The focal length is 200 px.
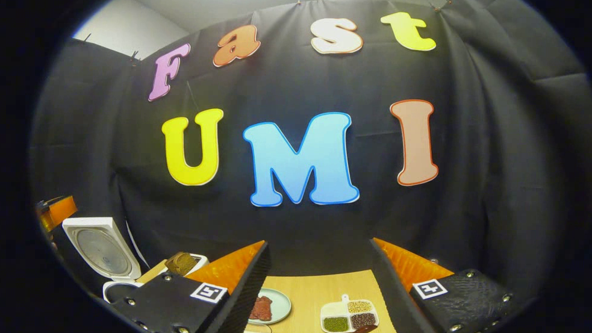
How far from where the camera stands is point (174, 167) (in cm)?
66.4

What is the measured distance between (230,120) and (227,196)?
0.297 metres

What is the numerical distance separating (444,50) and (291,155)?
2.559 feet

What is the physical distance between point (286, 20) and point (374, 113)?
59.0 centimetres

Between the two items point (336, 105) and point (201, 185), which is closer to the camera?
point (336, 105)

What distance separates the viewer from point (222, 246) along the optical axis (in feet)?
2.154

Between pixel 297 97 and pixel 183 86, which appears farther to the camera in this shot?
pixel 183 86

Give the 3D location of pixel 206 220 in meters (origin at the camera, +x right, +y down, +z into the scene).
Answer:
(-0.343, 0.231, 0.657)

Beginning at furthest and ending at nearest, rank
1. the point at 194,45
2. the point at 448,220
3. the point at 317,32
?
the point at 194,45 → the point at 317,32 → the point at 448,220

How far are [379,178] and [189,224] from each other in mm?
736

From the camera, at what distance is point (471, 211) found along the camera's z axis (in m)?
0.450

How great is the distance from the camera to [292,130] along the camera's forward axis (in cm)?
58.6

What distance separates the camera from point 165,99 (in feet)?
2.191

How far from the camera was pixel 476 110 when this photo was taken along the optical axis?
0.424 meters

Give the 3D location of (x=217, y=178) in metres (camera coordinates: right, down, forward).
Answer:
(-0.278, 0.049, 0.640)

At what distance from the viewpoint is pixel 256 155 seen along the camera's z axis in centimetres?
60.9

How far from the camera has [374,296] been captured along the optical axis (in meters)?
0.425

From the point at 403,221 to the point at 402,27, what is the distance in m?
0.867

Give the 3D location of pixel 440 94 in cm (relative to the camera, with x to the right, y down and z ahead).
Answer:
(49.6, -28.4, 48.9)

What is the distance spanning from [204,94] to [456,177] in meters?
0.978

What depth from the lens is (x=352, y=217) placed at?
56.6 cm

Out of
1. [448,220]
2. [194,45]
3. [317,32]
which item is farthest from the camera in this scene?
[194,45]

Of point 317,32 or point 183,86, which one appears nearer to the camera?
point 317,32
